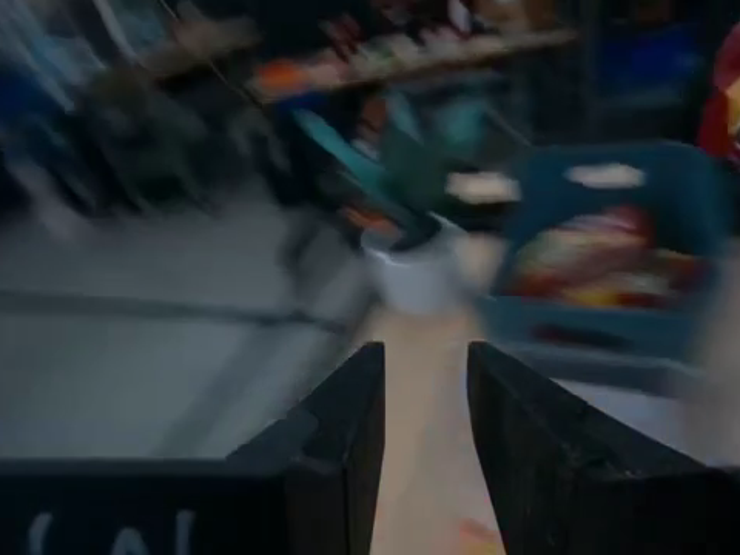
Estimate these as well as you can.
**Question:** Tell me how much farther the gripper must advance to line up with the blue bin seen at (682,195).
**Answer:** 14.2 inches

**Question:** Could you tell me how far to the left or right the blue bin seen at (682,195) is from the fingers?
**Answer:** Right 10.2 inches

